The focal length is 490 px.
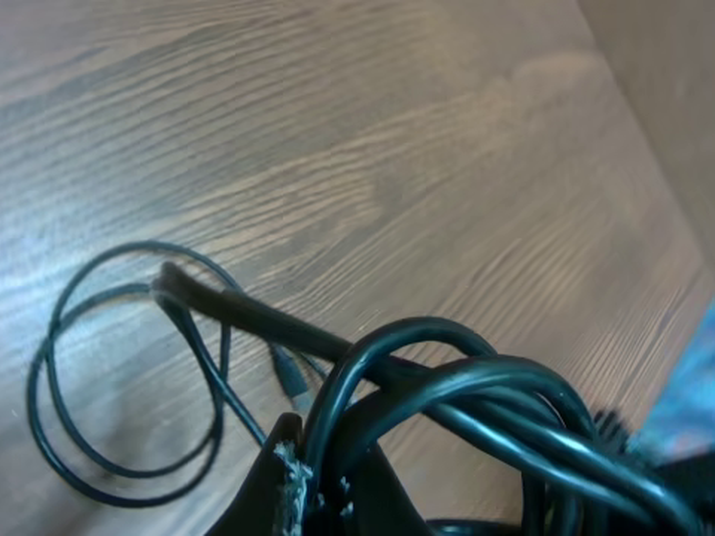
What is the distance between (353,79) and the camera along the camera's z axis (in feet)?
1.440

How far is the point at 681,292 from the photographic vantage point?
69.8 cm

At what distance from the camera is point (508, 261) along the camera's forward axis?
50.1cm

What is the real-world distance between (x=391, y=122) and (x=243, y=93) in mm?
145

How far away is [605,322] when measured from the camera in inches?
22.57

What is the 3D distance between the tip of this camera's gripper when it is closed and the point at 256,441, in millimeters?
241

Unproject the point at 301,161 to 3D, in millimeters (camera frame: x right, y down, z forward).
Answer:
(-45, -85, 386)

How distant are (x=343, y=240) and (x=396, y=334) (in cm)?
30.8

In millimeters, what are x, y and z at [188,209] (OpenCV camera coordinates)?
(-115, -40, 324)

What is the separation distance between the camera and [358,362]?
78mm

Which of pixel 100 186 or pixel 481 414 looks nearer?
pixel 481 414

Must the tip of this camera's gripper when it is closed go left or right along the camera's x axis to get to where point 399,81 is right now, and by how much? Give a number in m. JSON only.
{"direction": "right", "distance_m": 0.047}

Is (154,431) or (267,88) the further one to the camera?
(267,88)

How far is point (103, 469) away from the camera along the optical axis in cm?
26.1

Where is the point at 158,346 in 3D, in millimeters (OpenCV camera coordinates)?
(-123, 48, 293)

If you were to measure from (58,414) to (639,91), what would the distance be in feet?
2.687

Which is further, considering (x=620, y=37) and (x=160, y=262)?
(x=620, y=37)

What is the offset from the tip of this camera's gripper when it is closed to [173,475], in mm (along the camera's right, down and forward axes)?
(-104, 90, 186)

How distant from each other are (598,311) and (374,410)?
1.855ft

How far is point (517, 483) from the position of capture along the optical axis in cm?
43.5

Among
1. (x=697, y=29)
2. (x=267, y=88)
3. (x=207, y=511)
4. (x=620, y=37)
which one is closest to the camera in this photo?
(x=207, y=511)

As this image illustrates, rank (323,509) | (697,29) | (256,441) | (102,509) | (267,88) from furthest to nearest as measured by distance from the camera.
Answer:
(697,29), (267,88), (256,441), (102,509), (323,509)

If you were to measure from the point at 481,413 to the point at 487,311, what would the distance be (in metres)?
0.401

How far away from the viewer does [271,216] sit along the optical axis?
0.360 m

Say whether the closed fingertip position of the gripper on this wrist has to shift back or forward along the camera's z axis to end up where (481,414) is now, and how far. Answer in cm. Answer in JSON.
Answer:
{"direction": "back", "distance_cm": 1.7}

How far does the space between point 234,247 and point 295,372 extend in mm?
97

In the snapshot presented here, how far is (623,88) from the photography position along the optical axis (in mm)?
739
